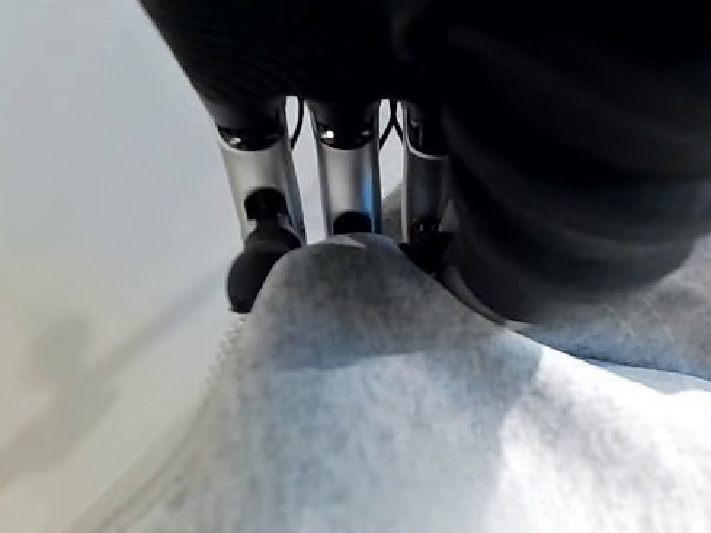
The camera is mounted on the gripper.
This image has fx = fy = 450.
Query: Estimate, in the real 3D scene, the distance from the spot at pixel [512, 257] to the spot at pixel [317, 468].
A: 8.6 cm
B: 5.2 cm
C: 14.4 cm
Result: B: 5.2 cm
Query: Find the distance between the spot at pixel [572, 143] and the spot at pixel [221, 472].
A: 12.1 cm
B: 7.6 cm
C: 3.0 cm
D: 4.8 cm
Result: B: 7.6 cm
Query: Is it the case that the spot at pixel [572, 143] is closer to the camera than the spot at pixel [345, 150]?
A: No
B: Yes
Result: B: Yes
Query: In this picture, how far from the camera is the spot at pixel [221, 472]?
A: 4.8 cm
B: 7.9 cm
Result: B: 7.9 cm
